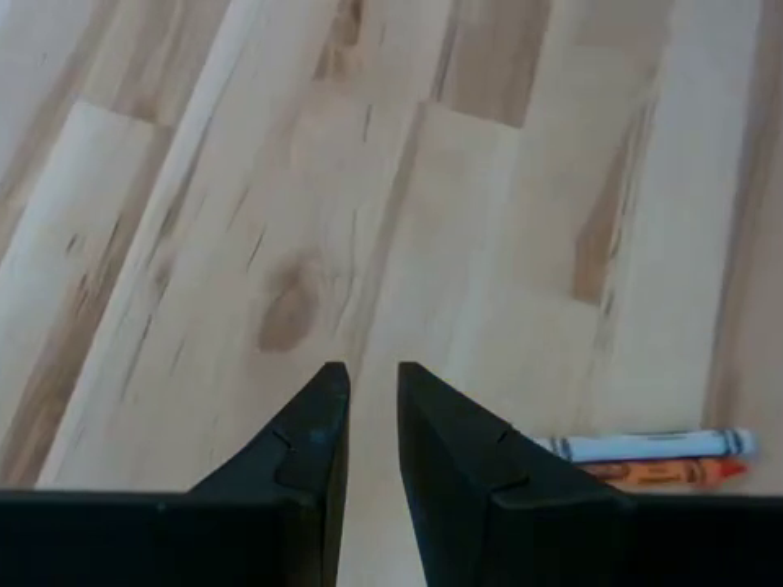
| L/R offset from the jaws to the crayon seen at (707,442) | right by 4.8 inches |
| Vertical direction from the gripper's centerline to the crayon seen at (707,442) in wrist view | down |
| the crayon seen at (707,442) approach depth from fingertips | 2.3 inches |
